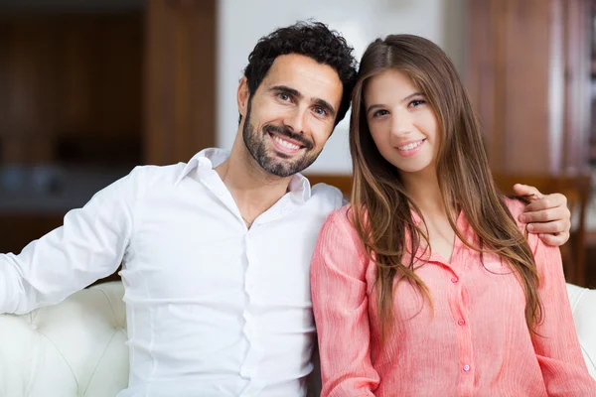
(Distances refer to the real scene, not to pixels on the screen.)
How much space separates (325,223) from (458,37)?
290cm

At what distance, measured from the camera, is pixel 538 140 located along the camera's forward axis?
403 centimetres

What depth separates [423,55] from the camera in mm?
1540

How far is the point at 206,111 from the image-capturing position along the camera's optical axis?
421 cm

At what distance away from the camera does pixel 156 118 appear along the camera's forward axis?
4.24 m

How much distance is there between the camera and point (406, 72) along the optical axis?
1.54m

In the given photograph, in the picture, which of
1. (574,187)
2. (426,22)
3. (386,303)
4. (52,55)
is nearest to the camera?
(386,303)

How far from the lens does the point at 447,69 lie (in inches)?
61.3

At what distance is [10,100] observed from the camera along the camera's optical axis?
21.2ft

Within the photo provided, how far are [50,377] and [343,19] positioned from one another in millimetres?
3113

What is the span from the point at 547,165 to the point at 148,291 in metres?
3.10

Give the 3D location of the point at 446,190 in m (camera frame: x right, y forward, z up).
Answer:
(0.36, 1.62, 0.02)

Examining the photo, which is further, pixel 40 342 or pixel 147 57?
pixel 147 57

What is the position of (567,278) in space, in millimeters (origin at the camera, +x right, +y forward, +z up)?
(1061, 2658, -314)

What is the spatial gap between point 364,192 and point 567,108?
2774 mm

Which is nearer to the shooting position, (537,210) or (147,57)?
(537,210)

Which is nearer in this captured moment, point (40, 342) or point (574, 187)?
point (40, 342)

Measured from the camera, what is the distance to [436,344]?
1.43 m

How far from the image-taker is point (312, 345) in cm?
162

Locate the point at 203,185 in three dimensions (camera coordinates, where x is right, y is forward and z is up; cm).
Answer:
(-23, 161, 3)

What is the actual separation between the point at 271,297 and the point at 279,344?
0.11 meters

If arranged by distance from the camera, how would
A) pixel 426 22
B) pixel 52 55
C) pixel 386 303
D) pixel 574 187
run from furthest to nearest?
pixel 52 55 → pixel 426 22 → pixel 574 187 → pixel 386 303

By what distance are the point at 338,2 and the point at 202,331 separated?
122 inches
